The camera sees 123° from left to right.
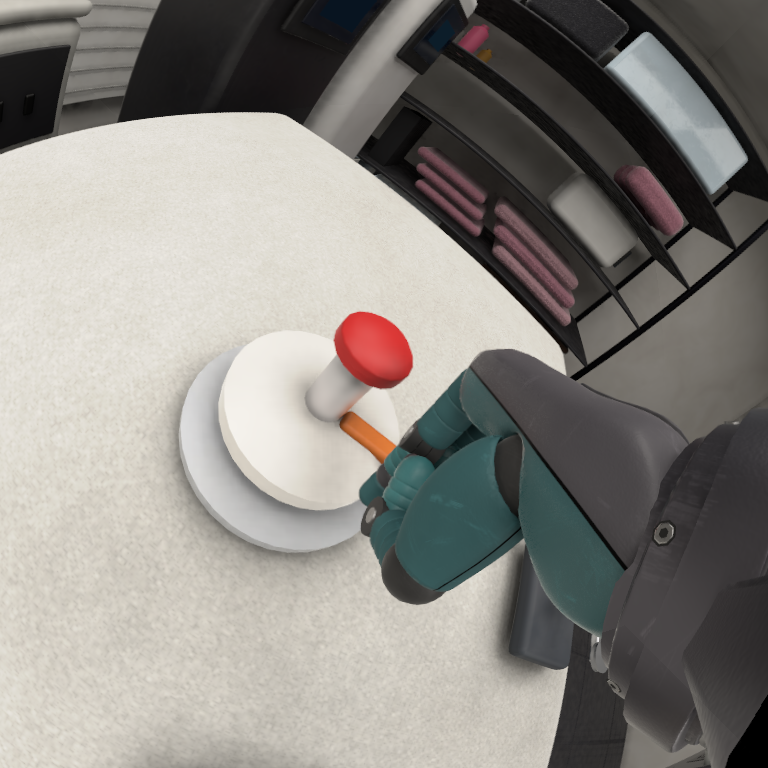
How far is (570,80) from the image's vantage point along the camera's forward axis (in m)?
1.304

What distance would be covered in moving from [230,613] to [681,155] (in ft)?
6.924

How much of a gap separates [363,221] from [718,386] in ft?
10.717

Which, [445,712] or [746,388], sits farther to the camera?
[746,388]

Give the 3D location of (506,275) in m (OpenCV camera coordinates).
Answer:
(0.631, -0.559, 1.708)

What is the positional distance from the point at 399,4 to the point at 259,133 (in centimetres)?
85.2

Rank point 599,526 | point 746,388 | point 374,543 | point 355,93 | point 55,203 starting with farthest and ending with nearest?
point 746,388 → point 355,93 → point 55,203 → point 374,543 → point 599,526

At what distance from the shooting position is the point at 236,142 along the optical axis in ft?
1.533

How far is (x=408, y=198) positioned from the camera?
1.951 m

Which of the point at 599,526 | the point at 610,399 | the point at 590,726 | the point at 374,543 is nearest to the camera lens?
the point at 599,526

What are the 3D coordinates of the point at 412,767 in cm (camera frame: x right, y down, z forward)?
(2.1, 28.0, 15.1)

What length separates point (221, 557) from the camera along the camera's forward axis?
186 mm

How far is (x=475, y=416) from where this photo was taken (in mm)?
110

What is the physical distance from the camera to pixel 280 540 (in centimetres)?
19.3

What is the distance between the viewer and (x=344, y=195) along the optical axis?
1.839ft

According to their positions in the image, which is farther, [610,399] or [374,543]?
[374,543]

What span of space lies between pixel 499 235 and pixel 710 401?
8.154ft

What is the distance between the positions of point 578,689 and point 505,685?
6.536ft

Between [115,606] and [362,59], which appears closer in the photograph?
[115,606]

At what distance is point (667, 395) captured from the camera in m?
2.339

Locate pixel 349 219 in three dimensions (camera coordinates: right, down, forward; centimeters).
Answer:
(-5.4, -25.7, 51.6)

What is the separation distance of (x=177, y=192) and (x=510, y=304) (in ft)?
2.174

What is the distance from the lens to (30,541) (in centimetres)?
11.5
